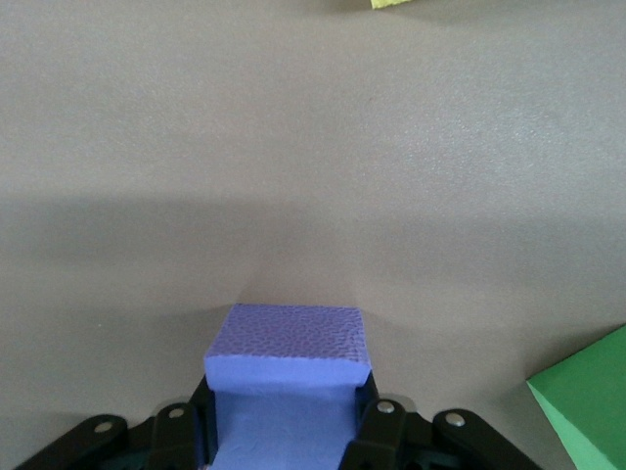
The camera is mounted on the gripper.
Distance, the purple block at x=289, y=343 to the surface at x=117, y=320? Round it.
My estimate is 10 cm.

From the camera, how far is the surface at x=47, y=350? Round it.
Depth: 19 cm.

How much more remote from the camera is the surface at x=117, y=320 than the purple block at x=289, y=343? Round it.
The gap is 5 cm.

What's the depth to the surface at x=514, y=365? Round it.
19 cm, roughly.

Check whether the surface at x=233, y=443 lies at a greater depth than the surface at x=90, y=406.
No

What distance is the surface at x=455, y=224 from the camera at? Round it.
Estimated at 18 cm.

